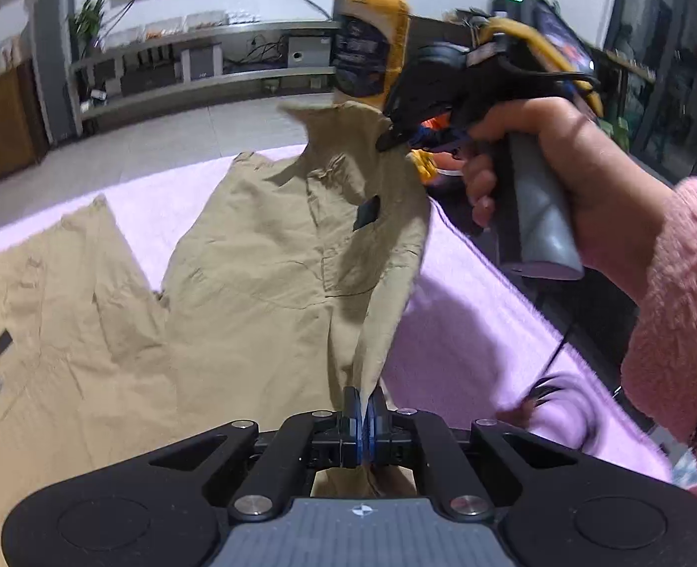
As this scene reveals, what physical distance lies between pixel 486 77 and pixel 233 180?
337mm

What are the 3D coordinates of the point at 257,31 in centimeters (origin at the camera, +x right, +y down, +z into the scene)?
(-55.9, -152.2, 180.0)

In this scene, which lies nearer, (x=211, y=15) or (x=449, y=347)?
(x=449, y=347)

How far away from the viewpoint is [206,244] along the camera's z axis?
0.337 m

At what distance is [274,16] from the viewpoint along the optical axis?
1.785 meters

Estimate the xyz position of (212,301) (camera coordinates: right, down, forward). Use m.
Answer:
(-0.106, 0.013, 0.274)

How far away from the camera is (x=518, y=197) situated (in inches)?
6.46

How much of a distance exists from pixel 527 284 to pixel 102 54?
220.1 cm

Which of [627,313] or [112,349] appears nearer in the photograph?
[112,349]

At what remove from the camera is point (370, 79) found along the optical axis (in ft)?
1.293

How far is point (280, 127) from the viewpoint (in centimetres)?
160.6

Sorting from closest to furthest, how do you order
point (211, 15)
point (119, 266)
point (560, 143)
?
point (560, 143) < point (119, 266) < point (211, 15)

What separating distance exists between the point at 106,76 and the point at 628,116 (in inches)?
133.15

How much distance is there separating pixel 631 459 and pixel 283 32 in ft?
7.954

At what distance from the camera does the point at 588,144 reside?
0.472ft

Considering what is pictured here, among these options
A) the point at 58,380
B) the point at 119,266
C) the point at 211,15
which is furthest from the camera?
the point at 211,15

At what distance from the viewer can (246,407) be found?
233mm

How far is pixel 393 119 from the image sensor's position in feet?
0.815

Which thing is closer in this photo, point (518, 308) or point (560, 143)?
point (560, 143)

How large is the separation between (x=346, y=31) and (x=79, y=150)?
1.853 m

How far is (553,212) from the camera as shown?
15.5 centimetres

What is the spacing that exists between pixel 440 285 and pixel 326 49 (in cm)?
215.2

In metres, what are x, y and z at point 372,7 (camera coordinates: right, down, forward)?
(0.023, -0.313, 0.332)
